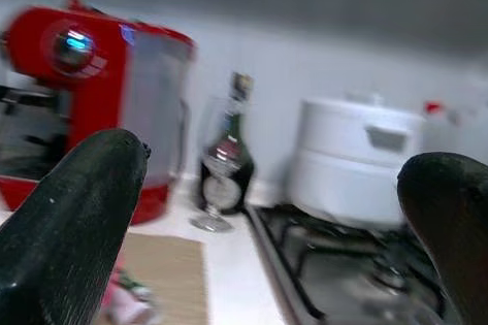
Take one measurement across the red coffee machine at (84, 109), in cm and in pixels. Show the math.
Physical size ≈ 24.1 cm
Endpoints: (3, 101), (184, 119)
Apparent size = √((184 - 3)² + (119 - 101)²) = 182 px
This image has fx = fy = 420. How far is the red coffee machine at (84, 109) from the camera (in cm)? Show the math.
Depth = focal length · physical size / apparent size = 420 · 24.1 / 182 = 55.6 cm
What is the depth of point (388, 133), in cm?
55.6
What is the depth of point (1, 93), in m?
0.61
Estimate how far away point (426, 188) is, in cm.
9.0
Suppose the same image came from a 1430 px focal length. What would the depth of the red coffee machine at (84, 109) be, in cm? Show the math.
Depth = focal length · physical size / apparent size = 1430 · 24.1 / 182 = 189.4 cm
